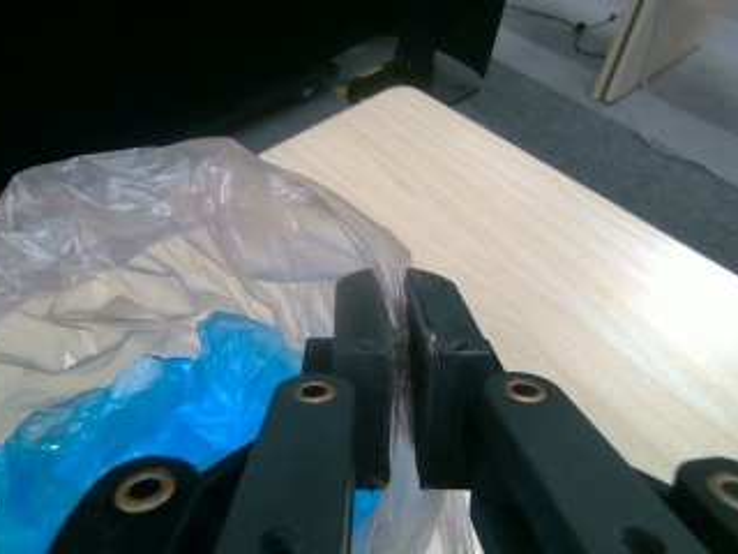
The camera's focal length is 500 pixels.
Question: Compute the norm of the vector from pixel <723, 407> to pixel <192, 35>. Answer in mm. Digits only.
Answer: 1089

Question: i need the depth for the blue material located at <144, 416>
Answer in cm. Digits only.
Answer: 15.5

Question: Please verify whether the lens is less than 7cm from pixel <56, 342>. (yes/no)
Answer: no

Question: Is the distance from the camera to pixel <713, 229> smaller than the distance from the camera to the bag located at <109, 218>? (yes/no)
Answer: no

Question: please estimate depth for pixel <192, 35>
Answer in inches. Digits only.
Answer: 40.4

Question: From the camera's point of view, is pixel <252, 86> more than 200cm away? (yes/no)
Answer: no

